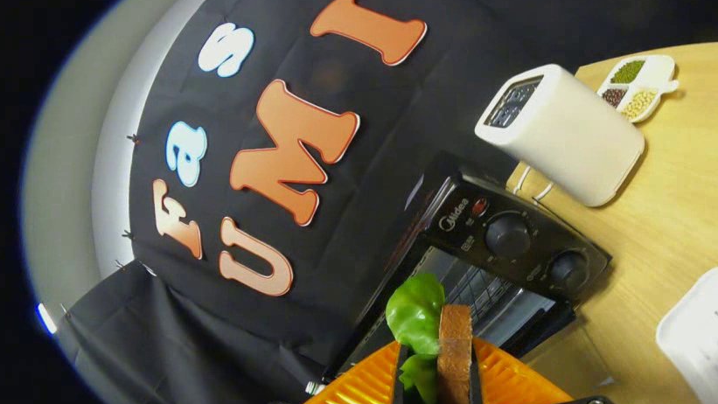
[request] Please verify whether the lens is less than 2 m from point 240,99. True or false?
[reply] True.
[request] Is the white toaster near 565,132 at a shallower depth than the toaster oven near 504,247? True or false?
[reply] False.
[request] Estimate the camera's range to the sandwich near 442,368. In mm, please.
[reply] Approximately 95 mm.
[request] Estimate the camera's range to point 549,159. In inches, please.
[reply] Approximately 8.6 in.
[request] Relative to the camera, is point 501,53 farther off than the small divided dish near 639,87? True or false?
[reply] True.
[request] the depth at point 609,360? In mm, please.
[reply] Approximately 135 mm.
